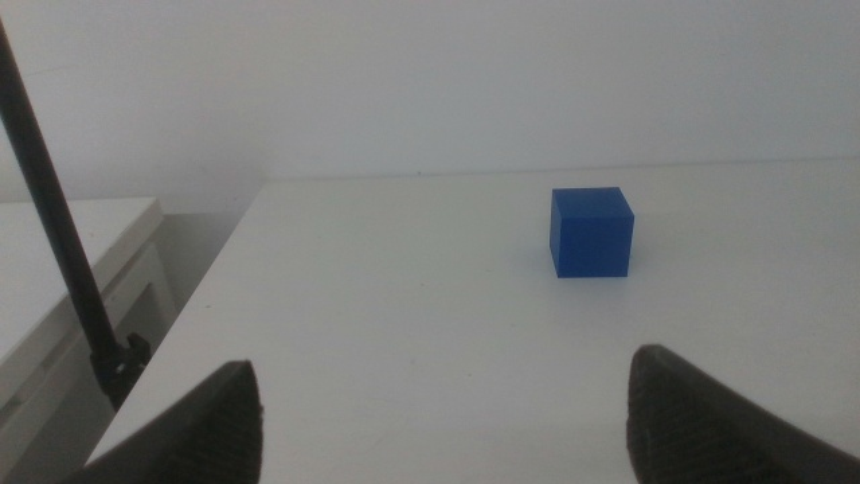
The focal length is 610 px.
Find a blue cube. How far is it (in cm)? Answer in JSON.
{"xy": [590, 231], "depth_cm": 44.3}
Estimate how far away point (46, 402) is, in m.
0.45
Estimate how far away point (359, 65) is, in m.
0.59
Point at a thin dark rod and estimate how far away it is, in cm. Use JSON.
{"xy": [61, 230], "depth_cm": 41.9}
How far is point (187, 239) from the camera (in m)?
0.70
